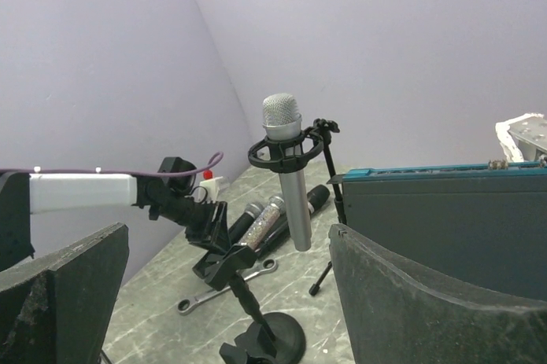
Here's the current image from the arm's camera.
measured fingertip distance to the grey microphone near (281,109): 28cm
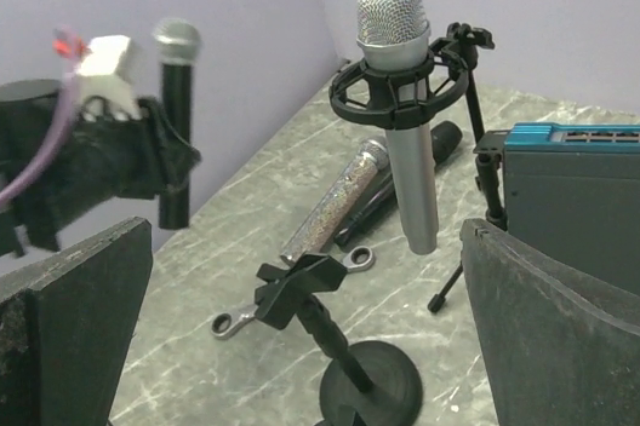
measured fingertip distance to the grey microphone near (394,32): 21cm
